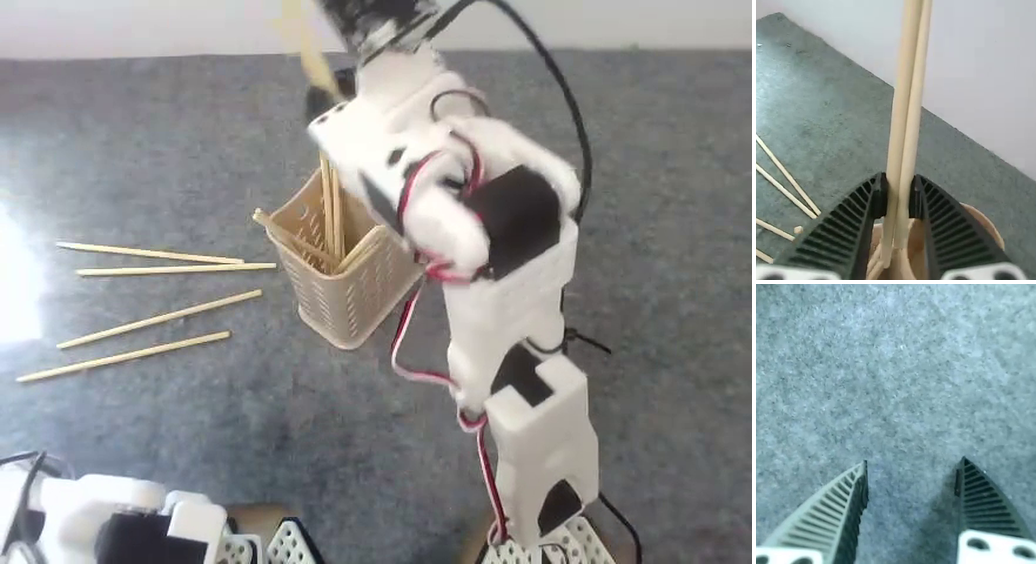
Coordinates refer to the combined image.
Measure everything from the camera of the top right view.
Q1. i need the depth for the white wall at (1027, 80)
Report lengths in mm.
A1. 395

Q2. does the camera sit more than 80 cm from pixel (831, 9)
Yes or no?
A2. no

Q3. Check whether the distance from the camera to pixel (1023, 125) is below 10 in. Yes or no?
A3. no

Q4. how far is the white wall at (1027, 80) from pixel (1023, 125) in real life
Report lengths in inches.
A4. 3.2

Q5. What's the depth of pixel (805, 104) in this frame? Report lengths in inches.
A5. 21.0

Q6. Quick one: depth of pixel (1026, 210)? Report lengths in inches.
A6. 17.0

